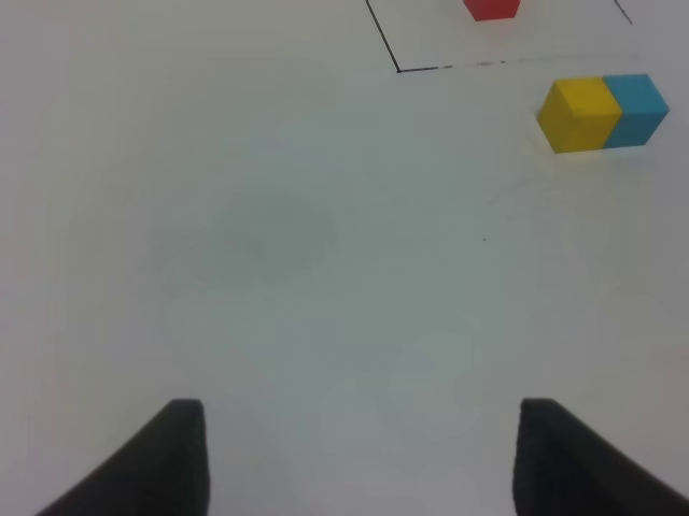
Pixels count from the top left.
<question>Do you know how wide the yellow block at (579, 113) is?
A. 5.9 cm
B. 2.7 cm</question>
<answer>A</answer>
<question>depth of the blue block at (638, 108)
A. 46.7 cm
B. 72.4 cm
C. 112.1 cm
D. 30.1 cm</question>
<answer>A</answer>
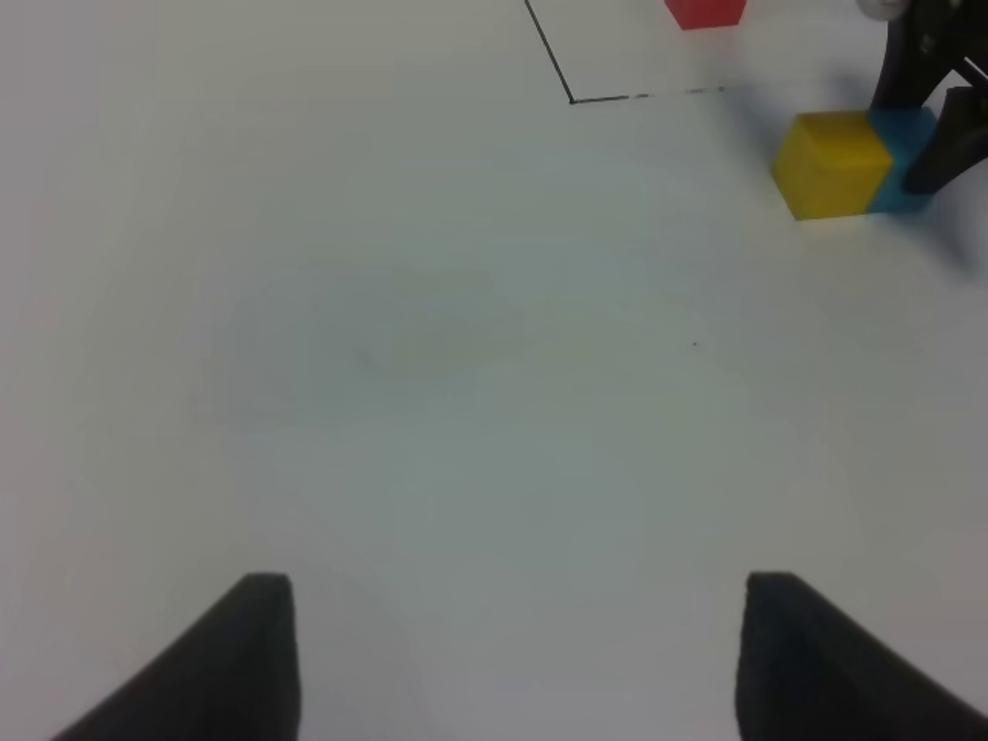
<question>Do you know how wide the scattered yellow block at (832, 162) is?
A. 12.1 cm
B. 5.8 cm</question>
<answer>B</answer>
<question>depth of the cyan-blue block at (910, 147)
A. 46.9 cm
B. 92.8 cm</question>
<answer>A</answer>
